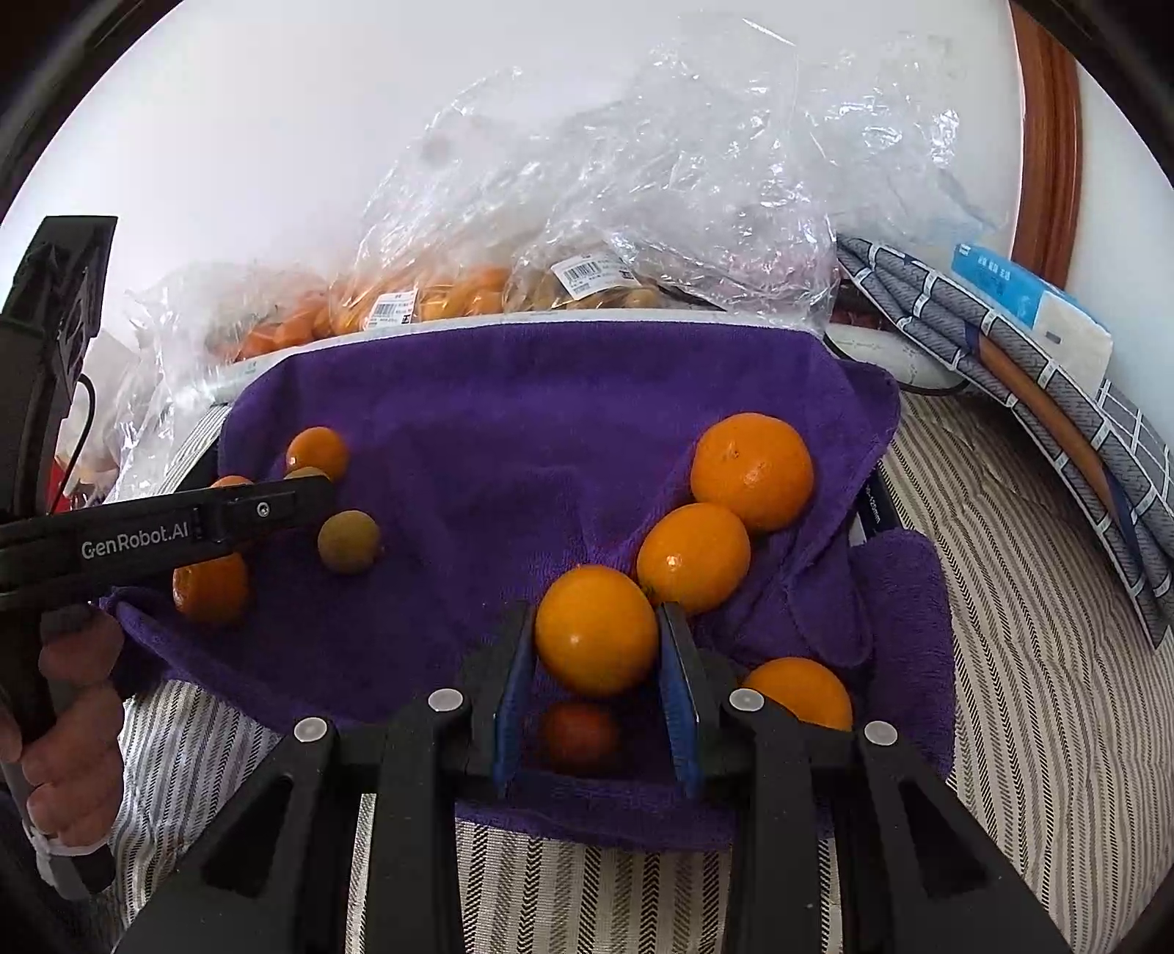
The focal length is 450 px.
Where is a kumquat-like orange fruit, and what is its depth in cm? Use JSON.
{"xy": [595, 630], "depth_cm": 10.2}
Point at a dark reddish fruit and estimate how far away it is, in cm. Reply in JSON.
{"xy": [579, 737], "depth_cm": 9.5}
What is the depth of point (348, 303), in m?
0.327
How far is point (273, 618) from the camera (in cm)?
14.4
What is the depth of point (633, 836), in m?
0.076
